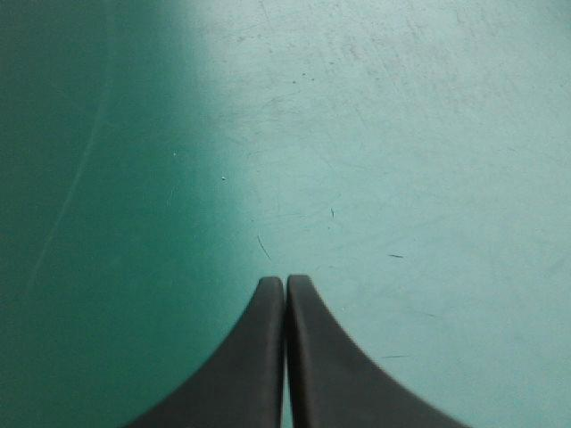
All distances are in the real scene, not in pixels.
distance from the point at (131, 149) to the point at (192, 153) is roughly 4.4 centimeters
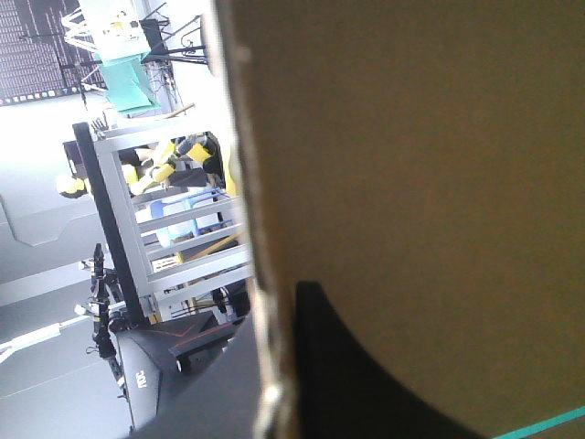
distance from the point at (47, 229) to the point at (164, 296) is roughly 335.9 centimeters
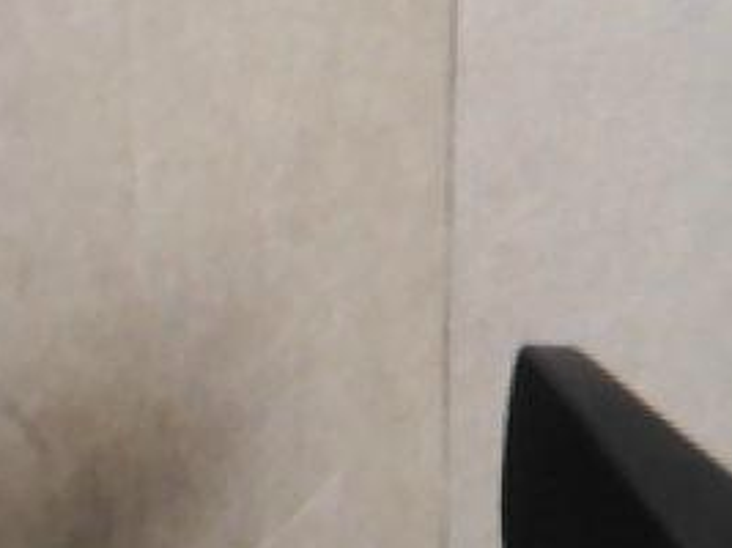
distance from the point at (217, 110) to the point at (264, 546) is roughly 5.2 centimeters
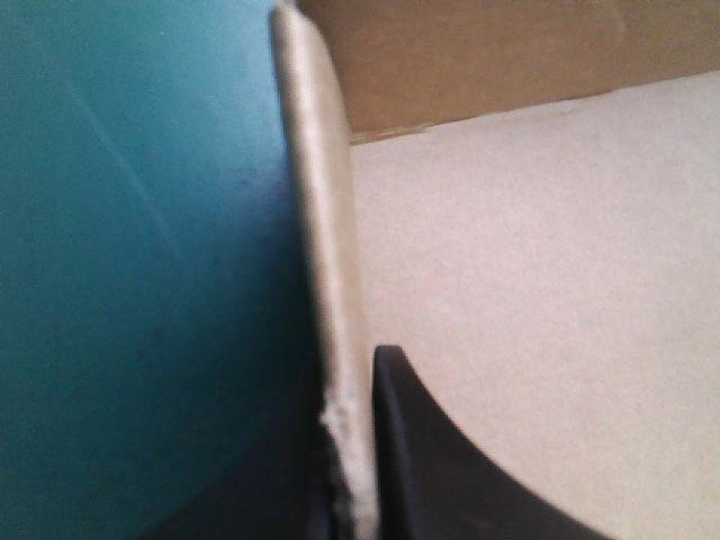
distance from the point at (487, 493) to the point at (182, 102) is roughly 11.7 centimeters
